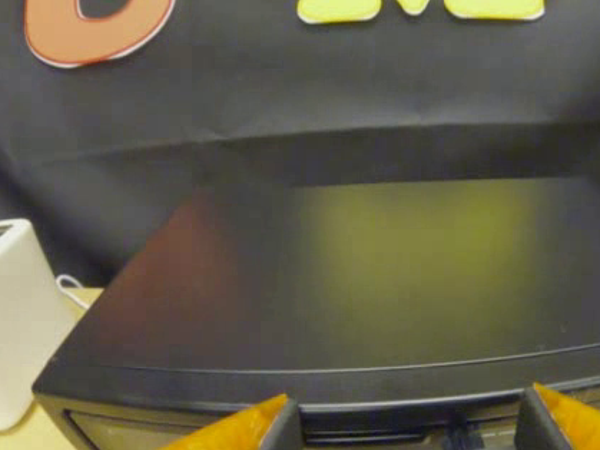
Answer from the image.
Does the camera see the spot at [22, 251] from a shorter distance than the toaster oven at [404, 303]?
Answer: no
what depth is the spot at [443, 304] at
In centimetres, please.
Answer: 18.1 centimetres
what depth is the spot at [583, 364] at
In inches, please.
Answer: 5.2 inches
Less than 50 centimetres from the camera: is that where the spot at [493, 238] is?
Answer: yes
